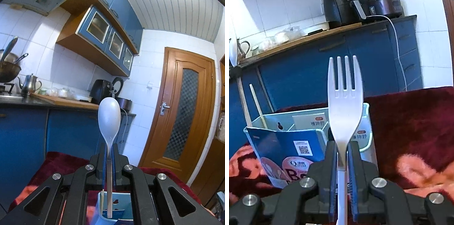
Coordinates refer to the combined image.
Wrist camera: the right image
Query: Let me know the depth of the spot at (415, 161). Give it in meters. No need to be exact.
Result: 0.28 meters
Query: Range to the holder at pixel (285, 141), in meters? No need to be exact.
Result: 0.23 meters
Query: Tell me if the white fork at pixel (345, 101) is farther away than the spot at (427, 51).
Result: no
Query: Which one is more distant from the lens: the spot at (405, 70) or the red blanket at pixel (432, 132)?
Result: the spot at (405, 70)
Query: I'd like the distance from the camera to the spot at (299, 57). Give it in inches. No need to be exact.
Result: 30 inches
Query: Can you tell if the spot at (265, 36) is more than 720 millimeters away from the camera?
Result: yes
